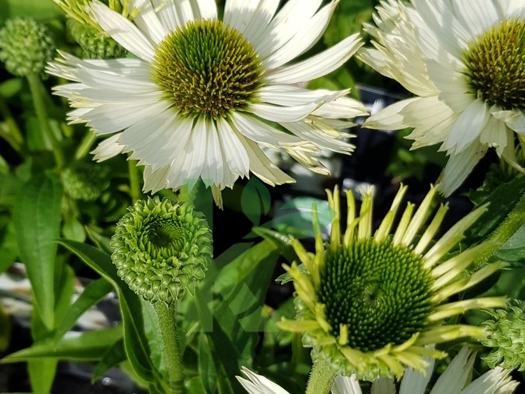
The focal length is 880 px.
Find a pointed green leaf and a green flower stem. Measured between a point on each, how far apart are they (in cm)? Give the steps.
Pointed green leaf: at (39, 238), depth ≈ 29.4 cm
Green flower stem: at (174, 367), depth ≈ 23.6 cm
Offset in the image plane ≈ 6.2 cm
Depth offset = 29.4 - 23.6 = 5.8 cm
Straight-line distance = √(offset in the image plane² + depth offset²) = √(6.2² + 5.8²) = 8.5 cm
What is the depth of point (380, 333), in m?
0.186
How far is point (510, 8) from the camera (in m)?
0.274
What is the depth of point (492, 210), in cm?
22.9
